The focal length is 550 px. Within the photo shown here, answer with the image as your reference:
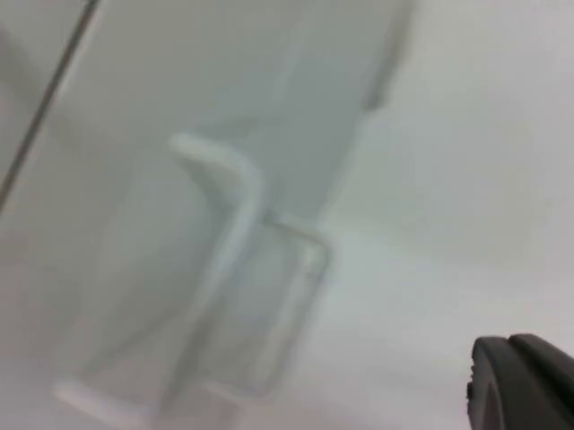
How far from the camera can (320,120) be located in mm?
224

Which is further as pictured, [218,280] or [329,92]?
[329,92]

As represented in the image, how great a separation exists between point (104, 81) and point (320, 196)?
0.490 ft

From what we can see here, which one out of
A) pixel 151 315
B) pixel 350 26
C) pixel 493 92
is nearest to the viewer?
pixel 151 315

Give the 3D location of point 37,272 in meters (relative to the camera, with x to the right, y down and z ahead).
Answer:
(-0.052, 0.010, 0.115)

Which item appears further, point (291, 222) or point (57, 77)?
point (291, 222)

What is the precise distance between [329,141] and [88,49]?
0.145 meters

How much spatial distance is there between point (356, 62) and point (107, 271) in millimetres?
150

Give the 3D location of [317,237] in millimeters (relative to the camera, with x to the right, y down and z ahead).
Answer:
(13, 6, 255)

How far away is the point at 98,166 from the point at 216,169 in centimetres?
3.0

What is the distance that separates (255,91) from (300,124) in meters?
0.041

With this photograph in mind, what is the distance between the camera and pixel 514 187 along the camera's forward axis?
9.21 inches

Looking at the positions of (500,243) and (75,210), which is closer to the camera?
(75,210)

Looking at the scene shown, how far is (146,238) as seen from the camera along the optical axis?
0.143 m

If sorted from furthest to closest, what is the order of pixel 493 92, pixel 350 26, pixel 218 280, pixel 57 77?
pixel 493 92 > pixel 350 26 > pixel 218 280 > pixel 57 77

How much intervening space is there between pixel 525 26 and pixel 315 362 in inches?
6.90

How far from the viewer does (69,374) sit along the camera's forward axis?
0.135 m

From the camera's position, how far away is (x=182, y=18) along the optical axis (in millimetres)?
127

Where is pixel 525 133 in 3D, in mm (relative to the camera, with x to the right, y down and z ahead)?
(100, -39, 237)

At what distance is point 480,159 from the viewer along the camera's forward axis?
0.241 m

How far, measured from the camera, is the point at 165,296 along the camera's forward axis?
161 mm

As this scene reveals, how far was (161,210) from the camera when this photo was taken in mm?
144

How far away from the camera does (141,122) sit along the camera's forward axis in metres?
0.125
